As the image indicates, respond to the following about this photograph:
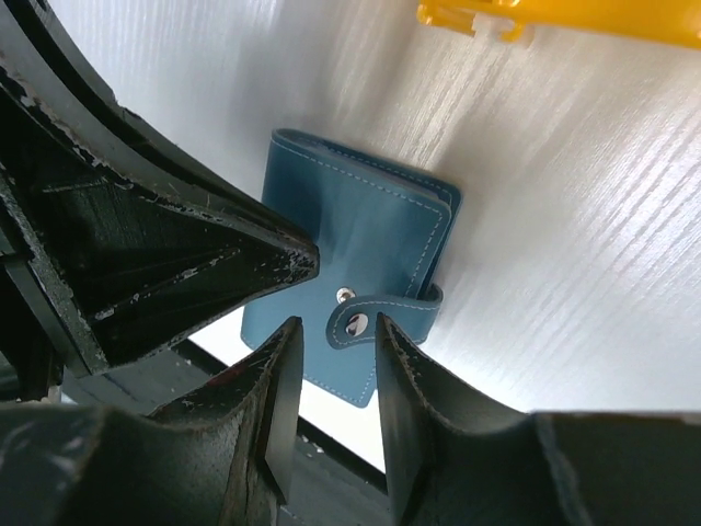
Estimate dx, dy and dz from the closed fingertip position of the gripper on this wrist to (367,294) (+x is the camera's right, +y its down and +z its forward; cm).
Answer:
(1.1, -0.9, 2.4)

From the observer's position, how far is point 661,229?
0.137m

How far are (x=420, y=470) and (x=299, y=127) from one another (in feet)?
0.471

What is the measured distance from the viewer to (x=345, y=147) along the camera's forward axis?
0.166m

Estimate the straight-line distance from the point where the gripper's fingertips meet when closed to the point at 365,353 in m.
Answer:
0.041

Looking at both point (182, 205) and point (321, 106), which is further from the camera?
point (321, 106)

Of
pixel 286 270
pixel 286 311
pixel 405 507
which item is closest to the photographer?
pixel 405 507

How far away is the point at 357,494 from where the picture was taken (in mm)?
244

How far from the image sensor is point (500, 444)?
41 mm

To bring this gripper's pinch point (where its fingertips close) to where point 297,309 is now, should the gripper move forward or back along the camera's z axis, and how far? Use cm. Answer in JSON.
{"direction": "forward", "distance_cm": 4.2}

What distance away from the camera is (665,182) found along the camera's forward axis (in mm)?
131

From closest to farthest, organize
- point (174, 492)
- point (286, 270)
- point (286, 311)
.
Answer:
point (174, 492) < point (286, 270) < point (286, 311)

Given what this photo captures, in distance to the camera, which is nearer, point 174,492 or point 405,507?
point 174,492

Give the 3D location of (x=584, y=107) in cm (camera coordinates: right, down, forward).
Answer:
(7.3, -4.9, 13.2)

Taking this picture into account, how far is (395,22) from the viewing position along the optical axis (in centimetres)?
14.4

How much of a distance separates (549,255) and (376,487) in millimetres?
162

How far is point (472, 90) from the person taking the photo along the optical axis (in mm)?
143

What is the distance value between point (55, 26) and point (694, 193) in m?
0.187

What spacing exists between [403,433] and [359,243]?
9.6 cm

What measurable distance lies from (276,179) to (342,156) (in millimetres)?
27

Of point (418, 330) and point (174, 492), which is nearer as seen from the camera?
point (174, 492)

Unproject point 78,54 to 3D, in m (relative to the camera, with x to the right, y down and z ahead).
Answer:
(-0.075, -0.059, 0.117)

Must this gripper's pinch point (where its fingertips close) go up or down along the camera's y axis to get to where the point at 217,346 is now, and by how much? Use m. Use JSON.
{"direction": "down", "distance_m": 0.026}

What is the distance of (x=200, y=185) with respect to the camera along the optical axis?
0.139m

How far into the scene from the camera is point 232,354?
0.244 meters

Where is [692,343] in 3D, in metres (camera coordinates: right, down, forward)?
(0.118, 0.026, 0.146)

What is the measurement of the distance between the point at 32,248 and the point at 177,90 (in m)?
0.118
